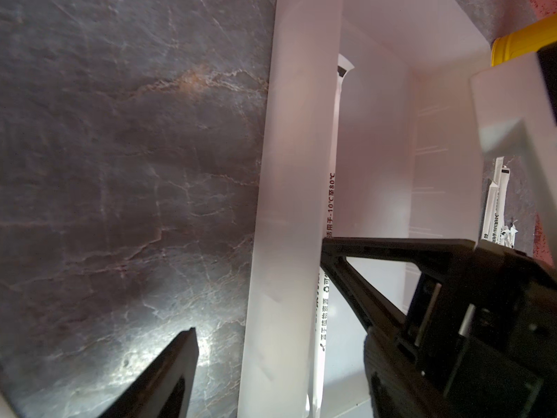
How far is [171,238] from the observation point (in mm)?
119

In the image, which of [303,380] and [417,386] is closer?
[417,386]

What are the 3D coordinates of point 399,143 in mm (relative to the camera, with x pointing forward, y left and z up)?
(217, -112, 56)

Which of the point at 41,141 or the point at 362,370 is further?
the point at 362,370

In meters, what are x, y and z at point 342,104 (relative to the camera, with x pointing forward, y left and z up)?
(0.176, -0.048, 0.073)

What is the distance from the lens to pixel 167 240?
0.386 feet

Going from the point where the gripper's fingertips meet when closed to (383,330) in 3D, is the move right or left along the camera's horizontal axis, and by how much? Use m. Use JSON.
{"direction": "right", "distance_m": 0.054}

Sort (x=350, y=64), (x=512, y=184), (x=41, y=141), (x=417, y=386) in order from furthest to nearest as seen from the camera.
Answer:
(x=512, y=184), (x=350, y=64), (x=41, y=141), (x=417, y=386)

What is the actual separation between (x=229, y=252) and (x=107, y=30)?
0.112 m

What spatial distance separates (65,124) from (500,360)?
0.172 meters

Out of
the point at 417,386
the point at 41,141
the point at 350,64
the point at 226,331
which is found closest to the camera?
the point at 417,386

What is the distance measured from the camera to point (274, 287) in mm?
120

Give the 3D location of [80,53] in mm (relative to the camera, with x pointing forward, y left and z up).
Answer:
(97, 83, 61)

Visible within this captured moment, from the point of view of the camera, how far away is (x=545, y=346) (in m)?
0.063

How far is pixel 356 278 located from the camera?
0.142 meters

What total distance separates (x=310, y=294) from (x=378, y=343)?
2.9cm

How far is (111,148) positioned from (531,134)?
16.8 centimetres

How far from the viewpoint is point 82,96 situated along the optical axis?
98 millimetres

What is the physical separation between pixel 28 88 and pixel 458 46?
0.896 feet

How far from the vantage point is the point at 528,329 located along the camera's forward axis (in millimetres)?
66

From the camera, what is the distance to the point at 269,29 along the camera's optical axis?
14.4 cm

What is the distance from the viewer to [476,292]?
0.286 ft

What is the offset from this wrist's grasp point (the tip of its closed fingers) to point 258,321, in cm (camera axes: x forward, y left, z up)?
(3.4, 1.1, -0.8)

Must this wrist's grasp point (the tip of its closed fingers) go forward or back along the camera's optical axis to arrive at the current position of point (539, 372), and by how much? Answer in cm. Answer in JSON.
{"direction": "back", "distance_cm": 3.2}

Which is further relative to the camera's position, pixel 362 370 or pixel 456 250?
pixel 362 370

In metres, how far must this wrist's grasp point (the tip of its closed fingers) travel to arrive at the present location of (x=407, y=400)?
0.047

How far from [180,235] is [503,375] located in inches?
5.20
